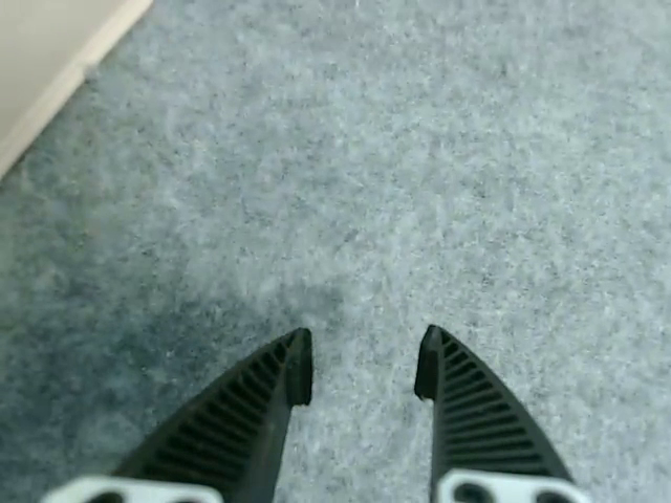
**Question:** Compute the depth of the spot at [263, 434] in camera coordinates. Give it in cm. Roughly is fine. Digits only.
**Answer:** 9

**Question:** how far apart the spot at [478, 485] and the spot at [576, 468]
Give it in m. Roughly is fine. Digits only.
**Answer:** 0.11

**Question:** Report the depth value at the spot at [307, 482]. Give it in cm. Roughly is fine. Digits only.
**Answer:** 14

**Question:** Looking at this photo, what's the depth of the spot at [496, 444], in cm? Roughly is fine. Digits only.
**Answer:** 8

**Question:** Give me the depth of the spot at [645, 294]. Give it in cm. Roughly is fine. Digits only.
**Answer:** 19

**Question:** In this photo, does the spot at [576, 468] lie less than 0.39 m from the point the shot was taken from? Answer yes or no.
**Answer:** Yes

